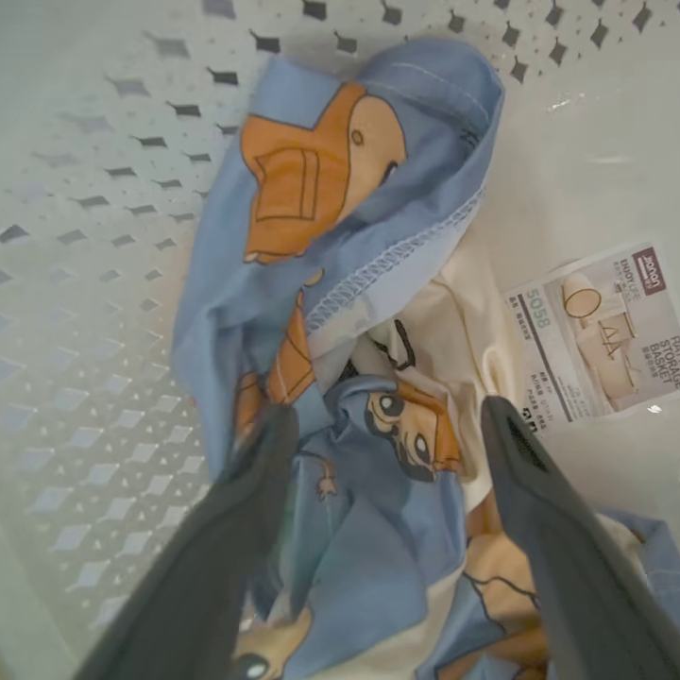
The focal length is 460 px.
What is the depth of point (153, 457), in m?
0.15
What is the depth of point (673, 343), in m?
0.14
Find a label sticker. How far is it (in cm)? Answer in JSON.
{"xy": [596, 313], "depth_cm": 14.8}
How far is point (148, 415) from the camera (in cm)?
14.9
